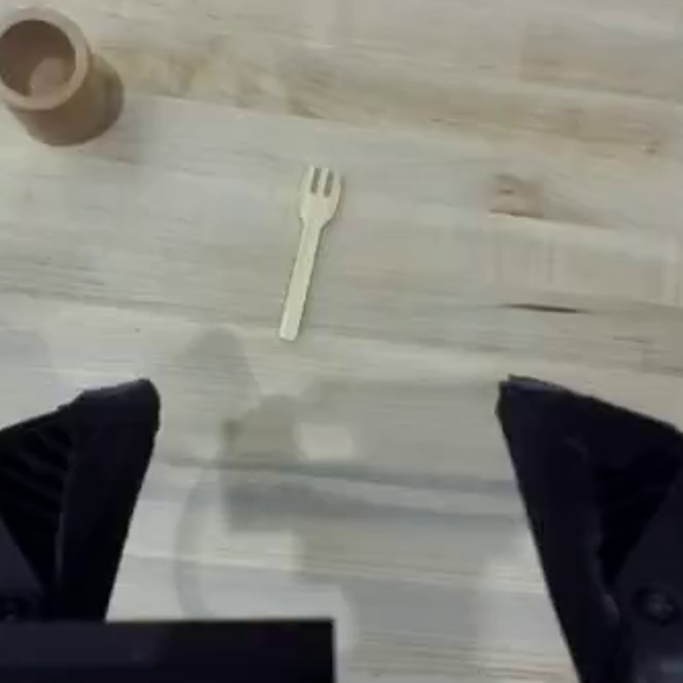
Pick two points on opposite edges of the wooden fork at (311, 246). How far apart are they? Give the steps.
Physical size ~ 10.8 cm
Opposite edges: (298, 335), (324, 167)
Apparent size = sqrt((324 - 298)**2 + (335 - 167)**2) = 170 px
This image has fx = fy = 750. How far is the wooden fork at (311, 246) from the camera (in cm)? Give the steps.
Distance from the camera = focal length * physical size / apparent size = 750 * 10.8 / 170 = 47.6 cm
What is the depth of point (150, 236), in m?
0.463
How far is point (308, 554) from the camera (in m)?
0.455
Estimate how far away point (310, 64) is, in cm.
48.2
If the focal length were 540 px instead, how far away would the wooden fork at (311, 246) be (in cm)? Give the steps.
Distance from the camera = focal length * physical size / apparent size = 540 * 10.8 / 170 = 34.3 cm
